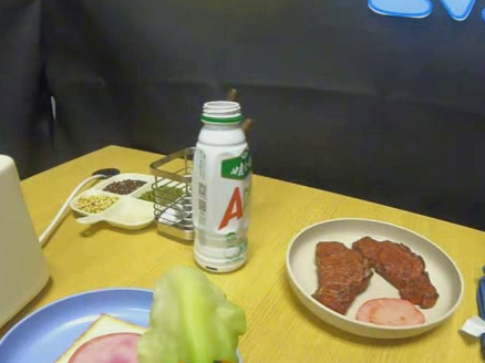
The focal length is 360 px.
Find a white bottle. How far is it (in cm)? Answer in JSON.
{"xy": [222, 152], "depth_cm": 34.6}
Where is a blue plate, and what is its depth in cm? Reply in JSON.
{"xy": [35, 342], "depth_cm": 29.6}
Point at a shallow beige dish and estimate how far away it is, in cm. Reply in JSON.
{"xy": [350, 229], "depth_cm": 46.0}
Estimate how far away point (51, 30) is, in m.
0.795
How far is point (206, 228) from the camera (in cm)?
39.5
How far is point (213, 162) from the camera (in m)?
0.351
